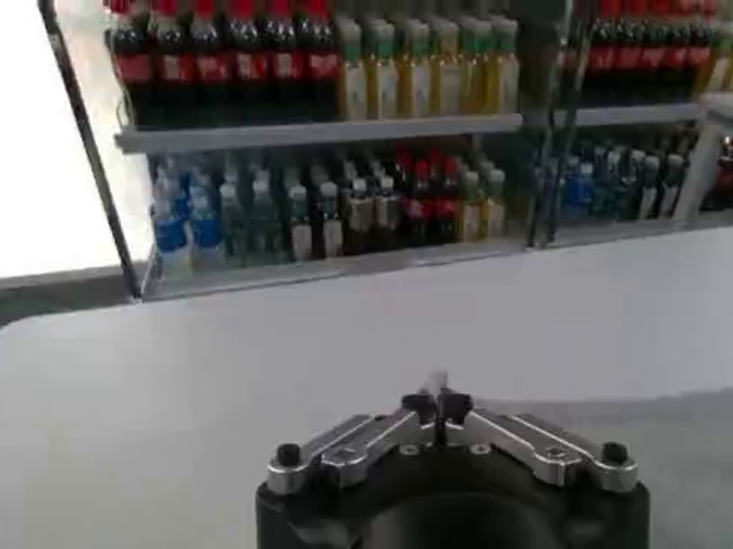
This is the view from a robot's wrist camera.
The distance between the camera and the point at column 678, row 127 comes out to 146 cm.
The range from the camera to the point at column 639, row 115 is 123 cm.
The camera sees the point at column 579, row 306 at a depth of 38 cm.
